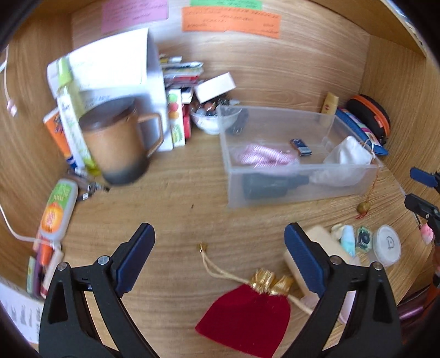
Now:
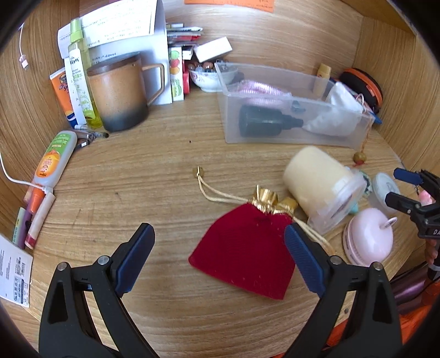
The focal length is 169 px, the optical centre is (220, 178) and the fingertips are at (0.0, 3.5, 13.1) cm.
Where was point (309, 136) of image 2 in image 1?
[315, 189]
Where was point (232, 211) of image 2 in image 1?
[233, 291]
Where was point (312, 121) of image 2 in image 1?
[318, 174]
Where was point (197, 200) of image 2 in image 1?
[201, 274]
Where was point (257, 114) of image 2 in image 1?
[261, 179]
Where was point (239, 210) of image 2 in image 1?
[240, 291]
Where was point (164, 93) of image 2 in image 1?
[164, 141]
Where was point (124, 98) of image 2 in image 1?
[122, 155]
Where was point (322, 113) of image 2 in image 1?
[330, 169]
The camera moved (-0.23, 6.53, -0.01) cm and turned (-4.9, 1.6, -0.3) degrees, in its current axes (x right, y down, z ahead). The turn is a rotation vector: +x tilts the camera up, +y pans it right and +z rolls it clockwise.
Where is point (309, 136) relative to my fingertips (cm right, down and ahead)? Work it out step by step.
Same point in image 1: (315, 189)
Lens distortion: too large to triangulate
Depth by eye ≈ 21.7 cm
Right of the camera ≈ 13.0 cm
Down from the camera ≈ -6.1 cm
From the fingertips = (right, down, depth) − fingertips = (13.0, -6.1, 21.7) − (0.0, 3.5, 13.1) = (13.0, -9.6, 8.6) cm
Would closing now pinch that exact spot? no
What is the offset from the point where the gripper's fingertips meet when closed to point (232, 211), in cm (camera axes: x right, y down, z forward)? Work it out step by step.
Same point in image 1: (233, 291)
Lens distortion: too large to triangulate
Depth by eye ≈ 14.0 cm
Right of the camera = (x − centre x) × depth ÷ focal length = (232 − 220) × 14.0 ÷ 169 = 1.0 cm
Down from the camera = (y − centre y) × depth ÷ focal length = (211 − 178) × 14.0 ÷ 169 = 2.7 cm
From the fingertips = (right, down, depth) − fingertips = (1.0, 2.7, 14.0) − (0.0, 3.5, 13.1) = (1.0, -0.8, 0.9) cm
Would closing now pinch that exact spot? maybe
